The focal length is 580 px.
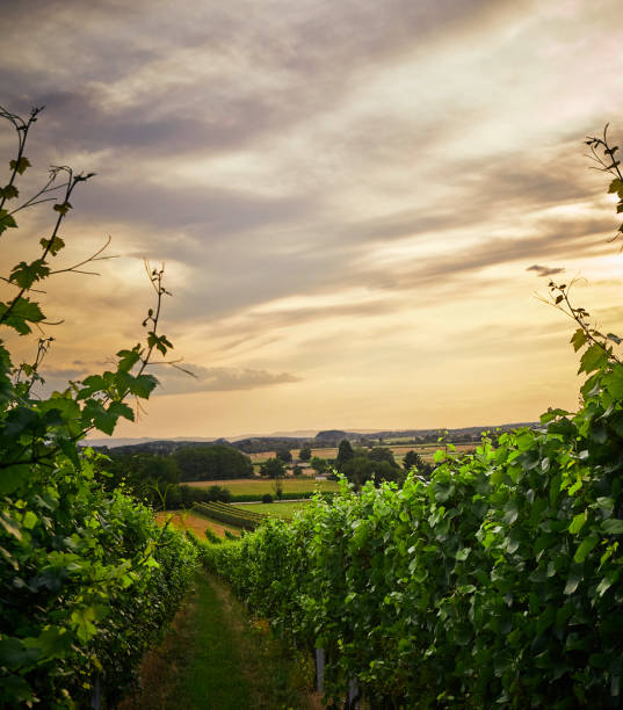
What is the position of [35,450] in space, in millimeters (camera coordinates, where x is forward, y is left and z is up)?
(2041, 973, -337)

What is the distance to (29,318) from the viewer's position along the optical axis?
2332 mm

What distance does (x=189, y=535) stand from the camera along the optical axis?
47.4m

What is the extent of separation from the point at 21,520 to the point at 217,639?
614 inches

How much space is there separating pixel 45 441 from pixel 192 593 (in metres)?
29.6

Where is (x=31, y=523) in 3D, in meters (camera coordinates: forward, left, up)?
(2.86, 1.38, -0.83)

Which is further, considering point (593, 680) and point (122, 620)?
point (122, 620)

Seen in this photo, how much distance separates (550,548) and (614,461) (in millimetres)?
752

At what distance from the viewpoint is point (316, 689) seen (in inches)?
393

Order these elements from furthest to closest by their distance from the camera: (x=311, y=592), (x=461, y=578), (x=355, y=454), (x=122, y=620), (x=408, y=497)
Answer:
(x=355, y=454) > (x=311, y=592) > (x=122, y=620) > (x=408, y=497) > (x=461, y=578)

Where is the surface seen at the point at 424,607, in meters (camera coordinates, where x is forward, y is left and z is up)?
(5.05, -0.98, -2.20)

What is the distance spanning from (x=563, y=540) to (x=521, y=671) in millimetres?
959

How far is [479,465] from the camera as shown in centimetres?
469

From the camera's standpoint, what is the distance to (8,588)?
280cm

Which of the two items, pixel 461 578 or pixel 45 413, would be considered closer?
pixel 45 413

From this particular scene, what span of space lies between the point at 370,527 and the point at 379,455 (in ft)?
119

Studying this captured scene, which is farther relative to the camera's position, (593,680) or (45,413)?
(593,680)

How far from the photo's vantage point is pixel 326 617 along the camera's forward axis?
8133 mm

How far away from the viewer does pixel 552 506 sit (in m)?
3.43

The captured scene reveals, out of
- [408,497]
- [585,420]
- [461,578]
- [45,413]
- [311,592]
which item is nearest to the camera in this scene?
[45,413]

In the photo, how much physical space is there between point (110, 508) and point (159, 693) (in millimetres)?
4702

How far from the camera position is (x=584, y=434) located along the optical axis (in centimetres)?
305

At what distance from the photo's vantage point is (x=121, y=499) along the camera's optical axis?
8.58 m
